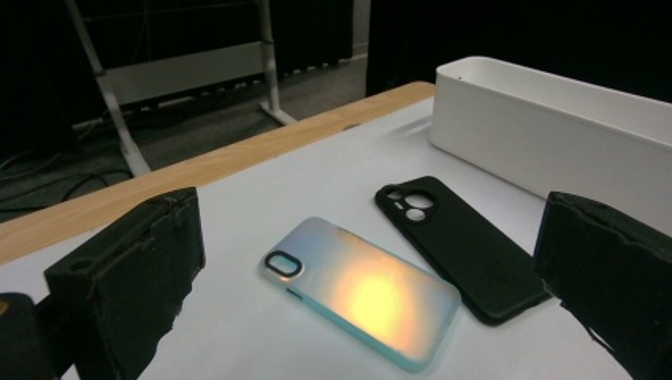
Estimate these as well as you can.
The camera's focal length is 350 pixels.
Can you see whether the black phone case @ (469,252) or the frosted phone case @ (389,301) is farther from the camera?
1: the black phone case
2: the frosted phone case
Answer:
1
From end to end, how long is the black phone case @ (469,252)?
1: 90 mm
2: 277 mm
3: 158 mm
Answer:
3
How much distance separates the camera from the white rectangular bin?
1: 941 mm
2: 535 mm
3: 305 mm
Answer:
3
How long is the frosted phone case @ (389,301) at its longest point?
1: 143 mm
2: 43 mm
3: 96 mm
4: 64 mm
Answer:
1
